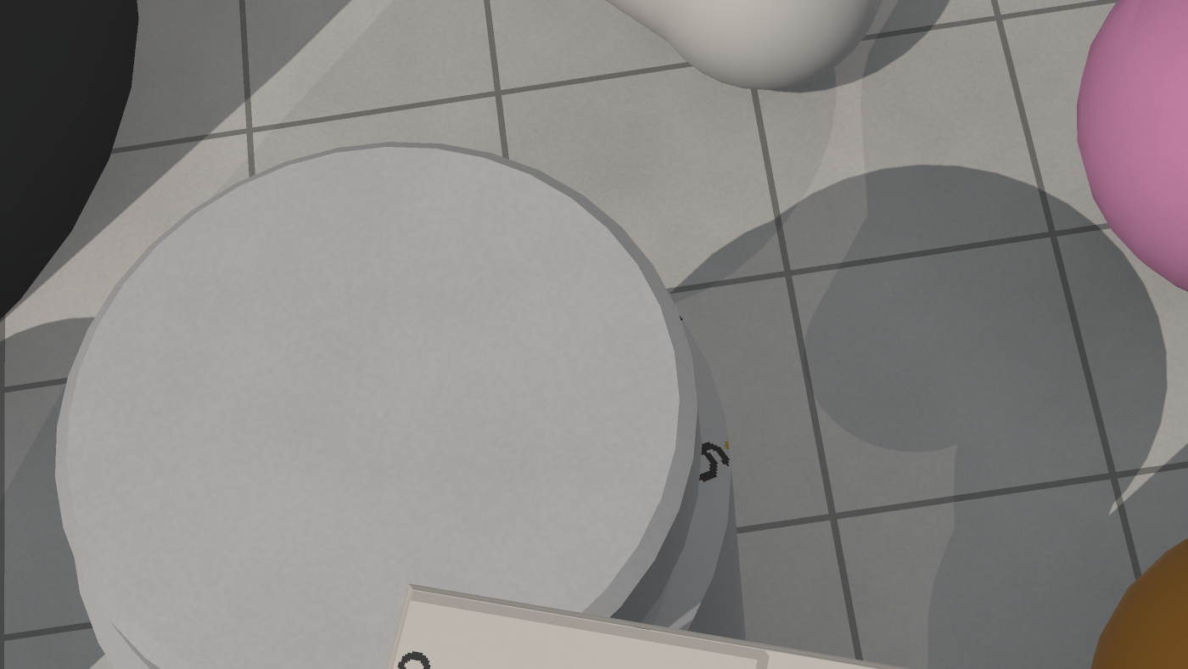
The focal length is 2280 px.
Depth-wise, of the spot at pixel (888,493) and the spot at pixel (97,397), the nearer is the spot at pixel (97,397).
The vector from the spot at pixel (888,493) to the spot at pixel (1110,154) has a length of 7.1 centimetres.
As the crow flies, the spot at pixel (97,397) to the spot at pixel (630,437) is 6.4 centimetres.
The Euclidean distance from the spot at pixel (704,612) to the spot at pixel (1132,550) measures 14.0 centimetres.
Between the spot at pixel (1110,154) and the spot at pixel (308,647), the one lying at greater depth is the spot at pixel (1110,154).
The z-distance from the camera to the spot at pixel (630,437) is 26.3 centimetres.
Seen from the camera, the spot at pixel (704,612) lies at a depth of 27.9 centimetres.
The spot at pixel (1132,550) has a depth from the camera of 39.4 centimetres.
